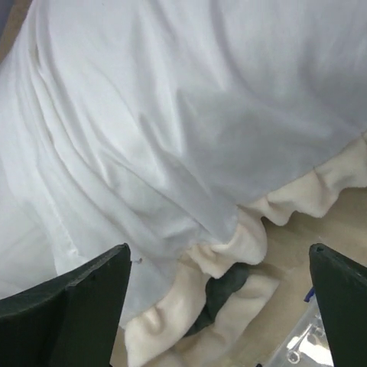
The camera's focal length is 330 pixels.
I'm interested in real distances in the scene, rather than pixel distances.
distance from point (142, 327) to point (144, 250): 6.8 centimetres
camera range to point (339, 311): 9.6 centimetres
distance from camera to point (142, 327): 26.9 centimetres
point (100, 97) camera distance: 24.5 centimetres
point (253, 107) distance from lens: 20.1 centimetres
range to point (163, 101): 22.2 centimetres
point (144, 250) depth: 25.2 centimetres
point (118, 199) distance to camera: 24.0 centimetres
